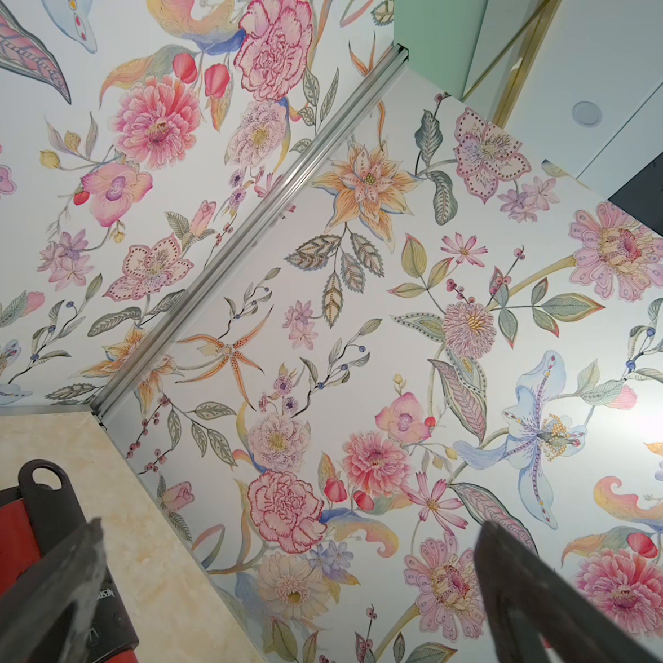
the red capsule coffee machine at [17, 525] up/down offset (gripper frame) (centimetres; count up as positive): -14.3
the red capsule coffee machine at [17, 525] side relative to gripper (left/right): left
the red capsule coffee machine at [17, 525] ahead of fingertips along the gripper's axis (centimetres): 11.4
